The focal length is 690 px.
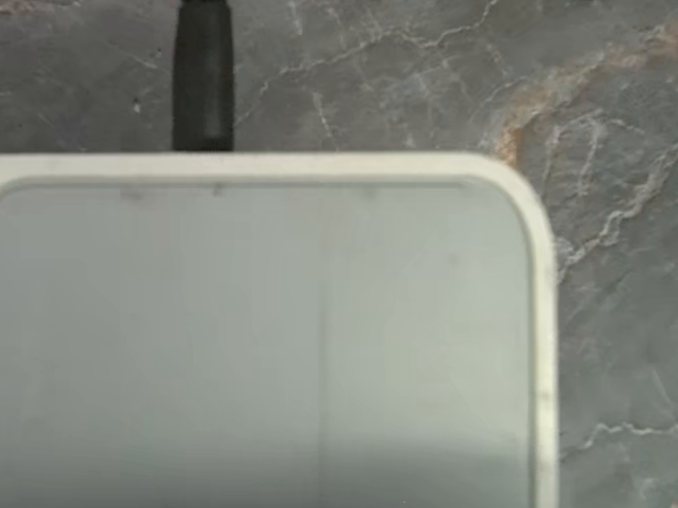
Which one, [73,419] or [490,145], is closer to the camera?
[73,419]

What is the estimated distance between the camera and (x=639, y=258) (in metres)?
0.21

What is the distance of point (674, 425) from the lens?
21.0cm

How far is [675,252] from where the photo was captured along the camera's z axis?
219 millimetres

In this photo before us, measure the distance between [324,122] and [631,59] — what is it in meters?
0.10

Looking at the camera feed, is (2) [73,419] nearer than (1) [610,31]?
Yes

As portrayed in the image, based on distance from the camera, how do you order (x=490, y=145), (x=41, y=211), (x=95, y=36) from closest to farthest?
(x=41, y=211), (x=95, y=36), (x=490, y=145)

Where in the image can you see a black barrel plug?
(202, 58)

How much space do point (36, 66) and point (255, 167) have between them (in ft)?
0.40

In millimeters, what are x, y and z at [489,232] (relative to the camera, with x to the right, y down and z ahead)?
(16, -3, 80)

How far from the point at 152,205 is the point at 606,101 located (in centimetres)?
18.2

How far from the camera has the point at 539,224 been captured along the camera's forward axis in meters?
0.08

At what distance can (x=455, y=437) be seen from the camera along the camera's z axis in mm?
80

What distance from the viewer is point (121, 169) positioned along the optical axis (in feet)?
0.23

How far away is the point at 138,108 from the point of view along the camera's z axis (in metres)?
0.17

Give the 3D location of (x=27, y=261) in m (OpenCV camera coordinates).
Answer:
(-0.033, 0.001, 0.069)

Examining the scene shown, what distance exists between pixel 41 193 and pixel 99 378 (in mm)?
19

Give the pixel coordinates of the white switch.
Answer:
[248,464]

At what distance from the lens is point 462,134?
0.663 ft
